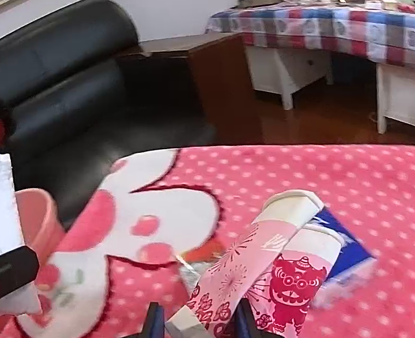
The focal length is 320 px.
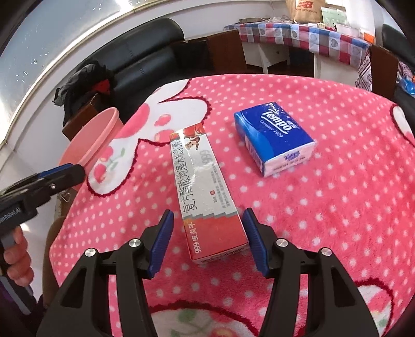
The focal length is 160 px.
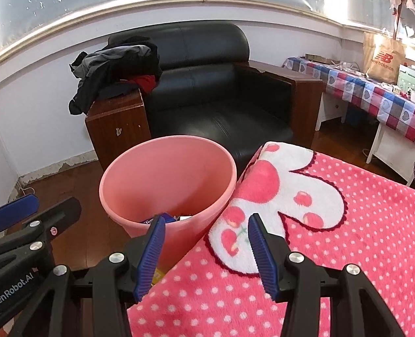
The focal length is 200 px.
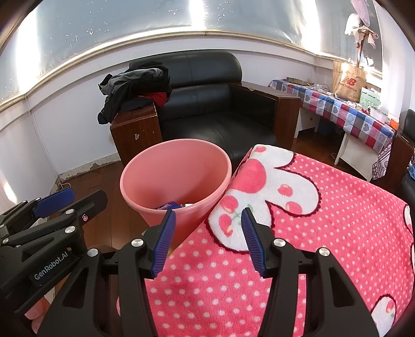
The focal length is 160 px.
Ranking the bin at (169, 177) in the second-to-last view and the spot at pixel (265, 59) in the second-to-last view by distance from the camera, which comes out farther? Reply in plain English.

Of the bin at (169, 177) in the second-to-last view and the spot at pixel (265, 59) in the second-to-last view, the one farther from the camera is the spot at pixel (265, 59) in the second-to-last view.

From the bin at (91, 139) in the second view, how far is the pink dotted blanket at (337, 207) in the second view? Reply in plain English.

distance from the bin at (91, 139) in the second view to the pink dotted blanket at (337, 207) in the second view is roughly 54.2 centimeters

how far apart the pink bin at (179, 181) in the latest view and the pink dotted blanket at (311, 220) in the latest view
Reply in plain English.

The 3D distance between the pink bin at (179, 181) in the latest view and the pink dotted blanket at (311, 220) in the latest view comes to 34.7 centimeters.

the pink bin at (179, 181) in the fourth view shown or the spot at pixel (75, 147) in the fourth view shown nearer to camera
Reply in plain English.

Between the spot at pixel (75, 147) in the fourth view shown and the pink bin at (179, 181) in the fourth view shown, the nearer to the camera turns out to be the pink bin at (179, 181) in the fourth view shown.

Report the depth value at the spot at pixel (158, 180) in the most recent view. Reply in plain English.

The estimated depth of the spot at pixel (158, 180) in the most recent view from the camera is 40.7 centimeters.

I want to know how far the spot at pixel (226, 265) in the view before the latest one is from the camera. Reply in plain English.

The range from the camera to the spot at pixel (226, 265) in the view before the latest one is 21.6 centimeters.

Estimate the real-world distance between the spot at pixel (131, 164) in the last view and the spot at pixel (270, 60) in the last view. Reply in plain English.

As the crow flies, the spot at pixel (131, 164) in the last view to the spot at pixel (270, 60) in the last view is 164.9 centimeters.

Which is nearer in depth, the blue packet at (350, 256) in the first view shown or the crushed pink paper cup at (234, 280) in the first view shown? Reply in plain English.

When the blue packet at (350, 256) in the first view shown and the crushed pink paper cup at (234, 280) in the first view shown are compared by distance to the camera, the closer is the crushed pink paper cup.

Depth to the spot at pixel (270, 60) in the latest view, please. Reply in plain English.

The spot at pixel (270, 60) in the latest view sits 125.0 centimeters from the camera.

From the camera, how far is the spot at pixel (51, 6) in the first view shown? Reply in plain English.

In camera coordinates, the spot at pixel (51, 6) in the first view shown has a depth of 110.9 centimeters.

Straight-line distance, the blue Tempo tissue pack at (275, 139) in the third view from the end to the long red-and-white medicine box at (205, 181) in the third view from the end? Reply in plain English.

The vector from the blue Tempo tissue pack at (275, 139) in the third view from the end to the long red-and-white medicine box at (205, 181) in the third view from the end has a length of 6.8 centimeters.

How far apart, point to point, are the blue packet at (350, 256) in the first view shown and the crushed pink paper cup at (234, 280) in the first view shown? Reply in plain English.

The crushed pink paper cup at (234, 280) in the first view shown lies at a distance from the blue packet at (350, 256) in the first view shown of about 12.5 centimeters.

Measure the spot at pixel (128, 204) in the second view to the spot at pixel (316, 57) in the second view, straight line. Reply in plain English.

The real-world distance between the spot at pixel (128, 204) in the second view and the spot at pixel (316, 57) in the second view is approximately 128.5 centimeters.

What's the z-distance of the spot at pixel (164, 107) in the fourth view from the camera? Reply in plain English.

Looking through the camera, the spot at pixel (164, 107) in the fourth view is about 91.3 centimeters away.

